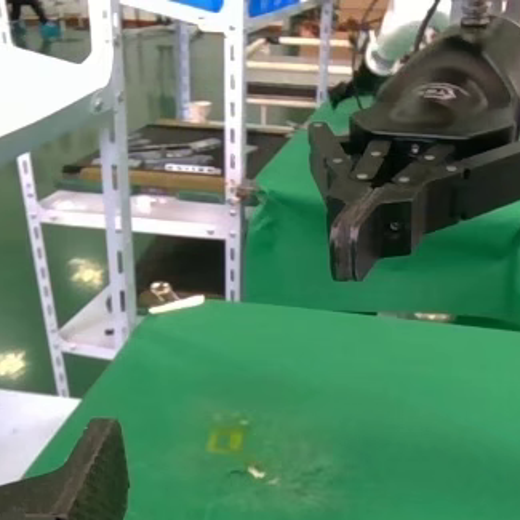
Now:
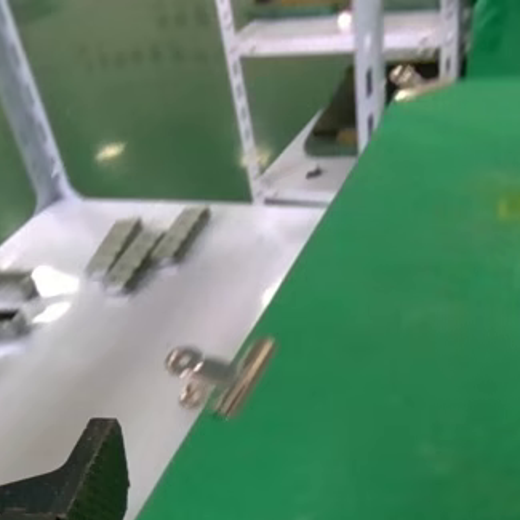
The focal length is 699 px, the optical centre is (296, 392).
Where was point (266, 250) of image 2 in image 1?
[13, 444]
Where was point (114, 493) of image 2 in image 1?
on the gripper
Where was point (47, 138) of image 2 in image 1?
out of view
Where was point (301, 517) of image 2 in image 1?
out of view
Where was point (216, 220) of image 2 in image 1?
out of view
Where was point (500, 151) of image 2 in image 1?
[225, 380]
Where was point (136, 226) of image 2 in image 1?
out of view
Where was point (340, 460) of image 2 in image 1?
out of view
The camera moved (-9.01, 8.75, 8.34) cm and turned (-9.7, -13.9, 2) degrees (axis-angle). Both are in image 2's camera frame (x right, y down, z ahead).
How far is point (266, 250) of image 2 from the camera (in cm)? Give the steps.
Match in image 1: (13, 444)
Lens distortion: small
Without the rotation = (13, 444) rotated by (9.7, 13.9, -2) degrees = (196, 332)
Disparity in y = 332 - 250 = 82 px
Pixels from centre = 332 - 392 = -60 px
Depth = (focal length * move down - pixels from centre * move ahead) / disparity = (699 * 8.75 - (-60) * 8.34) / 82 = (6116.25 - (-500.4)) / 82 = 6616.65 / 82 = 80.7 cm
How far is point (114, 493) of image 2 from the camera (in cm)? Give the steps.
Match in image 1: it moves with the camera, so can't triangulate
Depth by eye: about 14.8 cm
